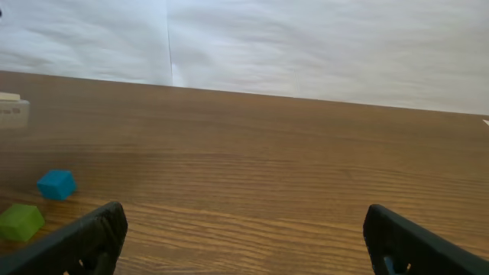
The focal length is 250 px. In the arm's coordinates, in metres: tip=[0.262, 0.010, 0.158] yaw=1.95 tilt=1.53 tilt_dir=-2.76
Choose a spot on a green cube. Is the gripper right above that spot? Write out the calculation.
Green cube: at (21, 220)
Spot straight below the gripper: below the image
Error right in the image ≈ -0.223 m
Error up in the image ≈ 0.103 m
Image right, in the arm's axes = (cos(yaw), sin(yaw)) = (cos(1.95), sin(1.95)) = (-0.370, 0.929)
Image up, in the arm's axes = (-sin(yaw), cos(yaw)) = (-0.929, -0.370)
Move = error right · image right + error up · image up = -0.223 · (-0.370, 0.929) + 0.103 · (-0.929, -0.370) = (-0.013, -0.245) m
Target = tip + move = (0.262, 0.010) + (-0.013, -0.245) = (0.249, -0.235) m
Distance to move = √((-0.013)² + (-0.245)²) = 0.245 m
Lined up (within 0.02 m)? 0.245 ≥ 0.02, so no
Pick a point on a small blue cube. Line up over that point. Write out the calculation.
Small blue cube: at (56, 184)
Spot straight below the gripper: below the image
Error right in the image ≈ -0.221 m
Error up in the image ≈ 0.156 m
Image right, in the arm's axes = (cos(yaw), sin(yaw)) = (cos(1.95), sin(1.95)) = (-0.370, 0.929)
Image up, in the arm's axes = (-sin(yaw), cos(yaw)) = (-0.929, -0.370)
Move = error right · image right + error up · image up = -0.221 · (-0.370, 0.929) + 0.156 · (-0.929, -0.370) = (-0.063, -0.263) m
Target = tip + move = (0.262, 0.010) + (-0.063, -0.263) = (0.199, -0.253) m
Distance to move = √((-0.063)² + (-0.263)²) = 0.270 m
Lined up before moving (within 0.02 m)? 0.270 ≥ 0.02, so no
